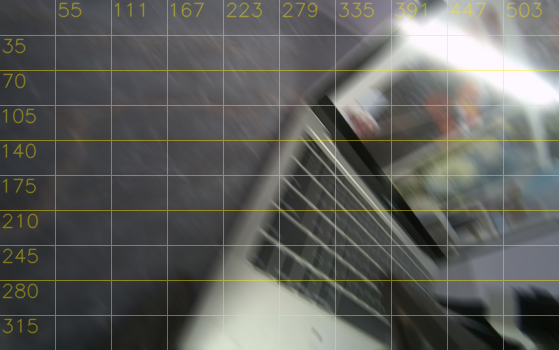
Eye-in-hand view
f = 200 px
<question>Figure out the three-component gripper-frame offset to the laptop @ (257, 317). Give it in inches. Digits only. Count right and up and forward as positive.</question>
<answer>(-0.5, -1.2, 0.1)</answer>
